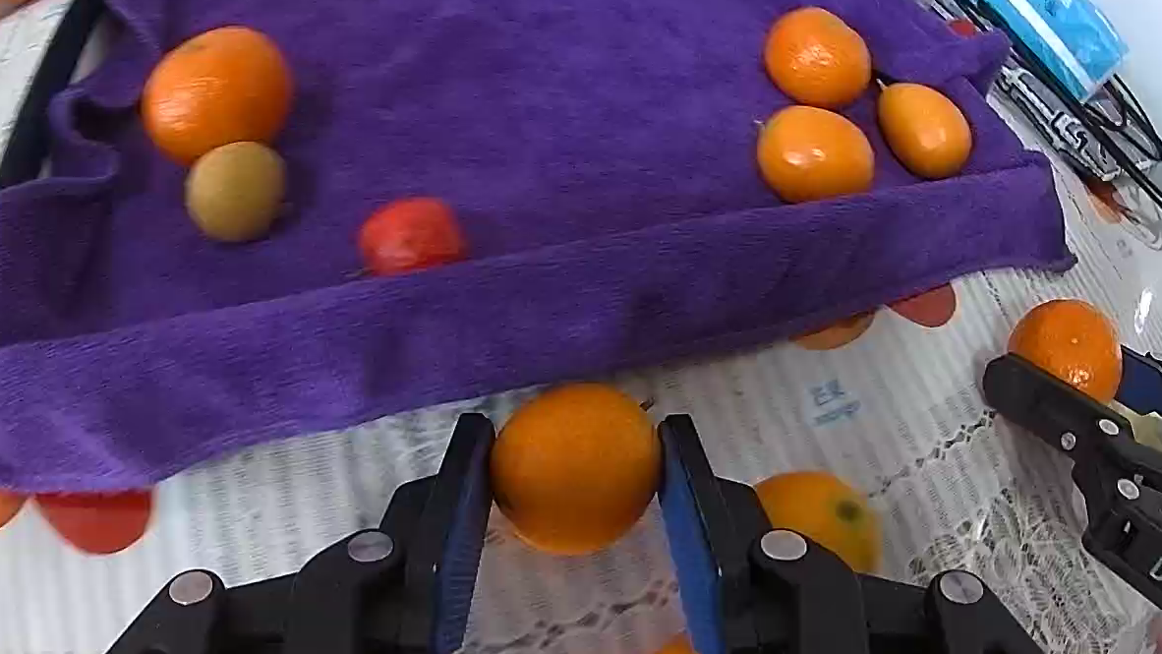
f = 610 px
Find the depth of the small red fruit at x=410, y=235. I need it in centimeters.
12.3
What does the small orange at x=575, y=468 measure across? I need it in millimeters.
31
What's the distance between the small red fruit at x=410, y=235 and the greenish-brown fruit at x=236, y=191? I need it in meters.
0.046
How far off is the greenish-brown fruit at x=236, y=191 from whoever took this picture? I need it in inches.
4.9
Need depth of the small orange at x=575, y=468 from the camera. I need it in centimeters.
10.0
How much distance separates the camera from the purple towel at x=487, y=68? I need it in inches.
7.4
